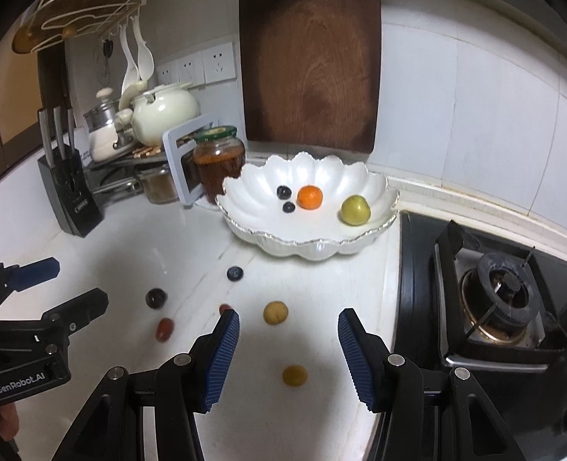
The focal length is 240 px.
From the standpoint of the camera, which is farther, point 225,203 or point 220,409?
point 225,203

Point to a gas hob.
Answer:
(501,293)

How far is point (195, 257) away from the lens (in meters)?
0.349

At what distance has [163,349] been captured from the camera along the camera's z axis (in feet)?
0.736

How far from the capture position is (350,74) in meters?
0.335

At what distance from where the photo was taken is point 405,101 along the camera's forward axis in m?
0.347

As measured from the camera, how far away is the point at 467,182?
0.373 meters

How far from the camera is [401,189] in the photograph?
0.438 m

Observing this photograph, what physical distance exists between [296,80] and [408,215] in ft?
1.063

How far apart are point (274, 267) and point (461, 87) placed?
45.7cm

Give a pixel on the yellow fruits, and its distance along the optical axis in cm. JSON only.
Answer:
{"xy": [275, 312], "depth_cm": 24.1}

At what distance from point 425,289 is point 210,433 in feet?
0.984

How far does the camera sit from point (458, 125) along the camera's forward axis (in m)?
0.322

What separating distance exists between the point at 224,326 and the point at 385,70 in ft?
1.490

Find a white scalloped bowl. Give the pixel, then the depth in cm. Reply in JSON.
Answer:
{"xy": [316, 247], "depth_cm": 26.0}

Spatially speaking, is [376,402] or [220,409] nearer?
[376,402]

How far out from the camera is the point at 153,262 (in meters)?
0.344

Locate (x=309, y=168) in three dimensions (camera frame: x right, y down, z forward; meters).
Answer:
(0.053, -0.127, 0.475)

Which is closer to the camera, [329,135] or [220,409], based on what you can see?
[220,409]

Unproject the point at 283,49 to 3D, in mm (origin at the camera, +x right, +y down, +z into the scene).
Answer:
(-2, -337, 347)
